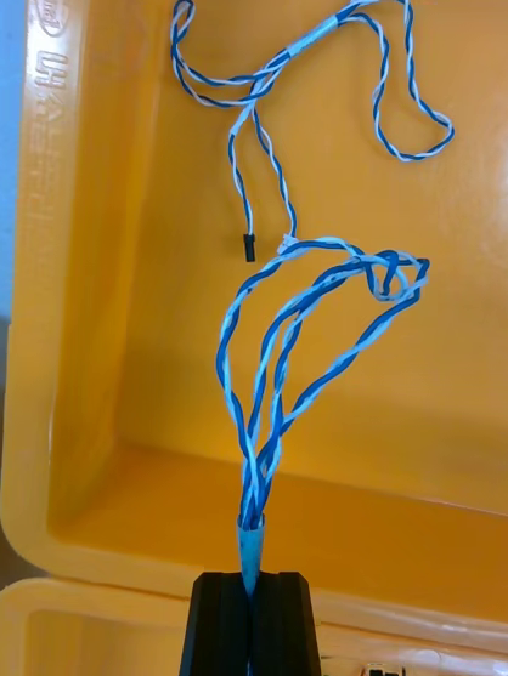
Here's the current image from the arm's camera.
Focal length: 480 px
Q1. From the camera, how far is the spot at <435, 374>?
a: 33.8cm b: 21.1cm
A1. b

Q2. From the camera, how far is the spot at <410, 68>?
a: 9.3cm b: 17.2cm
A2. b

Q3. From the camera, how far is the spot at <485, 544>?
a: 109.0cm b: 21.3cm c: 36.7cm d: 63.3cm
A3. b

Q4. From the camera, how far is the spot at <246, 35>?
a: 4.1cm b: 8.4cm c: 35.5cm d: 17.2cm
A4. d

Q5. From the camera, how far is the spot at <199, 412>?
a: 22.0cm b: 12.3cm
A5. a

Q6. From the camera, how far is the spot at <430, 9>?
a: 16.8cm b: 27.2cm
A6. a

Q7. How far is the spot at <77, 341> located from the spot at <410, 68>?
a: 29.9cm b: 15.0cm
A7. b

Q8. From where this photo was taken, how far away is the spot at <77, 341>?
a: 24.9cm b: 10.1cm c: 39.1cm d: 15.8cm
A8. d

